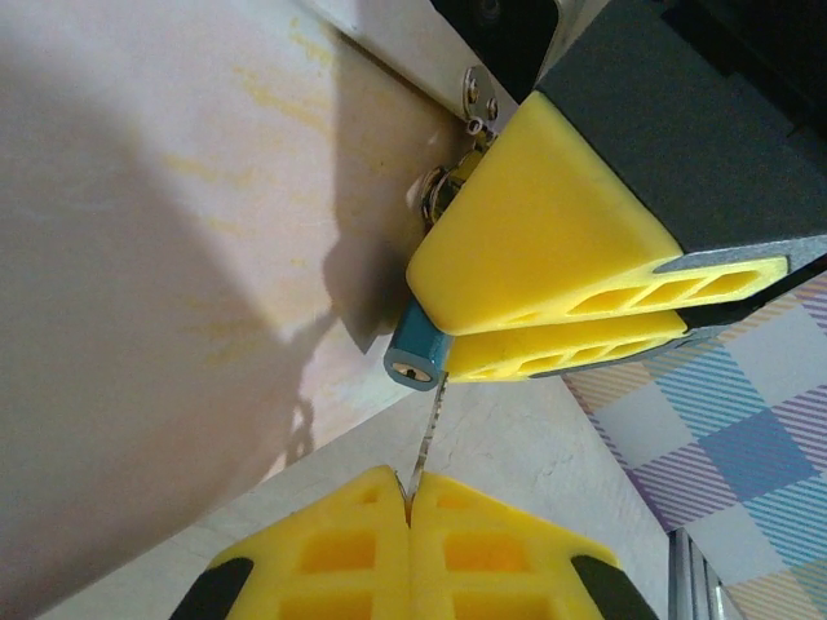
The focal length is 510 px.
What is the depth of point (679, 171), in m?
0.07
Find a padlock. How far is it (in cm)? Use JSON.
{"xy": [414, 358], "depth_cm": 8.7}
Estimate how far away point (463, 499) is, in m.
0.08
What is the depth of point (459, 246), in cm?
8.4
